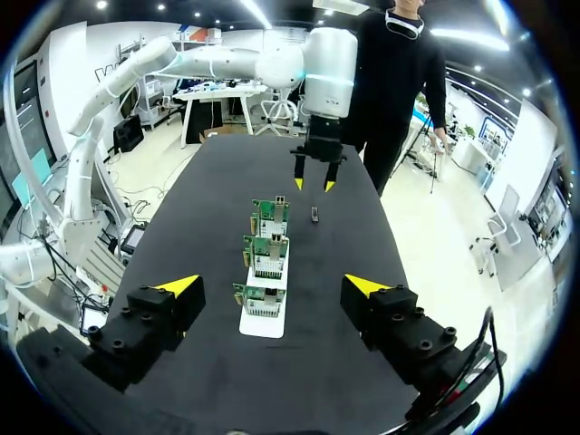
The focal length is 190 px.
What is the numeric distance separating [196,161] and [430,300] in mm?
1767

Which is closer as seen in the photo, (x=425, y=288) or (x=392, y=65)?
(x=392, y=65)

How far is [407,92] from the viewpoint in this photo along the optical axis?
2.082 feet

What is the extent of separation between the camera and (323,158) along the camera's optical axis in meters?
0.37

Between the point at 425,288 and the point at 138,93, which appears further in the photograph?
the point at 138,93

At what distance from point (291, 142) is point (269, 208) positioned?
538 millimetres

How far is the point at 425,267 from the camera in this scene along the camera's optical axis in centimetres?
122.6

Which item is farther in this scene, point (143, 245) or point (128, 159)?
point (128, 159)

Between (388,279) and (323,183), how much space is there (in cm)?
34.9

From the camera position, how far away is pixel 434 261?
1.26 meters

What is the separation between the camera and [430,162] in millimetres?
2494

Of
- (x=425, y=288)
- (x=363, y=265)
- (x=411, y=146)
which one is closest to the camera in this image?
(x=363, y=265)

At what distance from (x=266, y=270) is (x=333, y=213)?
10.22 inches

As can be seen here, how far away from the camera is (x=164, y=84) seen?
8.428ft

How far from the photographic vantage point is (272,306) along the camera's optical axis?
0.26 metres

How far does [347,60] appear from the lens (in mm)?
255

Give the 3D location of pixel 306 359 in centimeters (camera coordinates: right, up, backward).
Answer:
(4.8, -25.8, -26.0)

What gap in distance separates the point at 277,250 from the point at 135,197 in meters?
2.06

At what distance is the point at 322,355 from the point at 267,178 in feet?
1.64

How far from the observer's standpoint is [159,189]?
67.03 inches

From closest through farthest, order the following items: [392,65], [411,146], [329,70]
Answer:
[329,70]
[392,65]
[411,146]

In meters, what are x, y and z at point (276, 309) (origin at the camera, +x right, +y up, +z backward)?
(-0.004, -0.153, -0.274)

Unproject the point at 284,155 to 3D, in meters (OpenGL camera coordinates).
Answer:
(0.017, 0.212, -0.696)
